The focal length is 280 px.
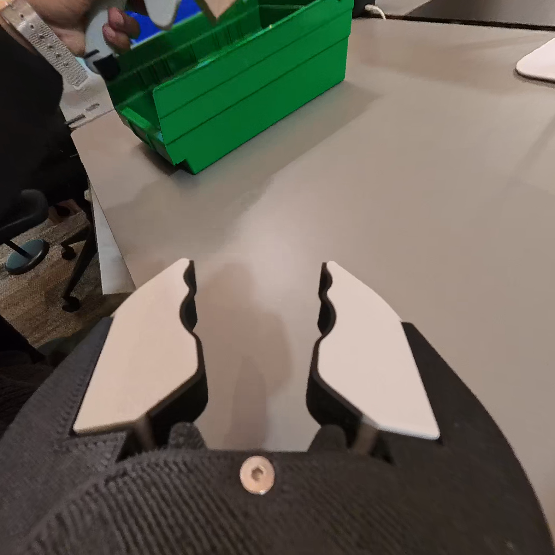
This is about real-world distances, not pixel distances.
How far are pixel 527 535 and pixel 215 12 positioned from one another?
16.09 inches

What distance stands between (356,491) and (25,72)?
39.5 cm

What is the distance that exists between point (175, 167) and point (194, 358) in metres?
0.364

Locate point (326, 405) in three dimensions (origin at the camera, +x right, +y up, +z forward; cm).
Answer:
(1.2, -3.3, 7.3)

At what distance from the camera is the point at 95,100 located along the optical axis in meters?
0.631

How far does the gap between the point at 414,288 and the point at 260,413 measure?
13.6 centimetres

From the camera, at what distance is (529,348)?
17.4 cm

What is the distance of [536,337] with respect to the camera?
6.98 inches

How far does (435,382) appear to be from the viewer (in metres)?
0.076

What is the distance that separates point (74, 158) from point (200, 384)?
1.064 meters

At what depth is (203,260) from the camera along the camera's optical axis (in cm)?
26.5

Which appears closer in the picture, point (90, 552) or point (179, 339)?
point (90, 552)

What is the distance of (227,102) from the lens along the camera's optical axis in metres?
0.320

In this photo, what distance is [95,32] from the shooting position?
280mm

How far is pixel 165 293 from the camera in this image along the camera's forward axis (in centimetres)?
10.0

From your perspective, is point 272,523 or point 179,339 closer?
point 272,523

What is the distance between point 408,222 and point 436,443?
0.701ft

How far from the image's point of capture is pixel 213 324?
0.730ft

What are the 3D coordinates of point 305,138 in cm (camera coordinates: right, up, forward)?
(3.2, 17.0, 35.3)

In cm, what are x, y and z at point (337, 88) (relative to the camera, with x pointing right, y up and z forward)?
(8.2, 26.7, 41.1)
